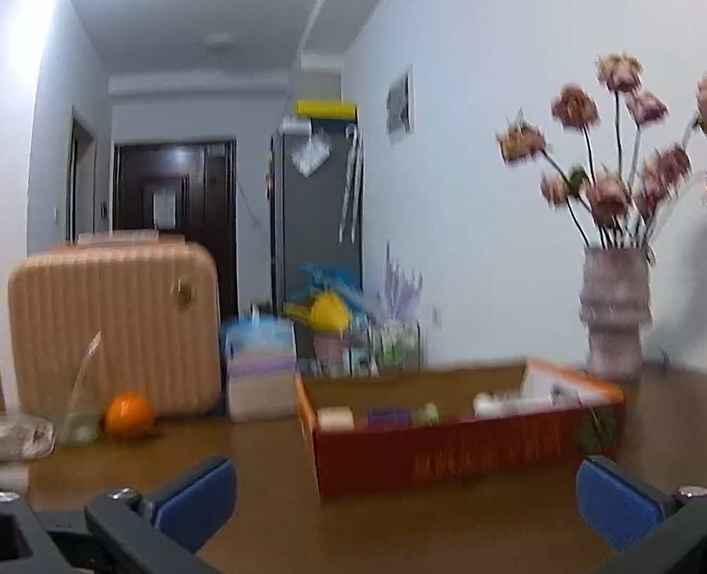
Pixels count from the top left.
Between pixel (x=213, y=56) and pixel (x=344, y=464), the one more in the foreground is pixel (x=344, y=464).
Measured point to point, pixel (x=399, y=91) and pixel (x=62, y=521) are 2.74 m apart.
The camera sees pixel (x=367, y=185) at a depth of 3.25 m.
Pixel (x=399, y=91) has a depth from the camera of 2.60 m.
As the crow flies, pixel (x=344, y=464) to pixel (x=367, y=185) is 2.91 m.
